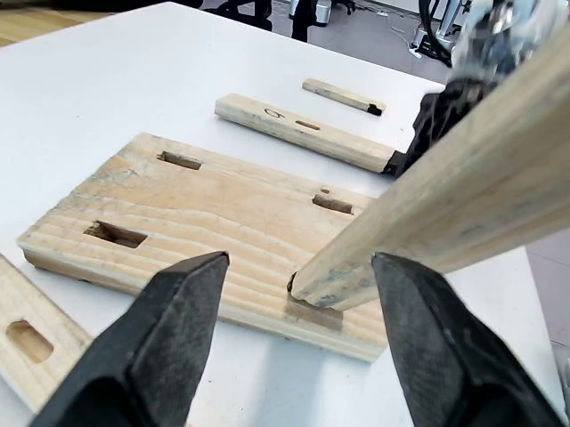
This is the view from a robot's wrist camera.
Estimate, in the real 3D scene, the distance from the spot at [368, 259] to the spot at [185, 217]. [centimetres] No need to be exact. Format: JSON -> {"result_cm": 13}
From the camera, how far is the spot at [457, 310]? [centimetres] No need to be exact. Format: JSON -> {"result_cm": 6}
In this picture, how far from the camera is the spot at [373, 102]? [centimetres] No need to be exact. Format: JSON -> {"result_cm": 42}
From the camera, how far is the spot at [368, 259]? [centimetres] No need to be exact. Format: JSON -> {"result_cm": 10}
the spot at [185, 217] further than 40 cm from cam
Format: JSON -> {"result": false}
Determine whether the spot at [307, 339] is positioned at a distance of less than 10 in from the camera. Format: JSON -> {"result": true}
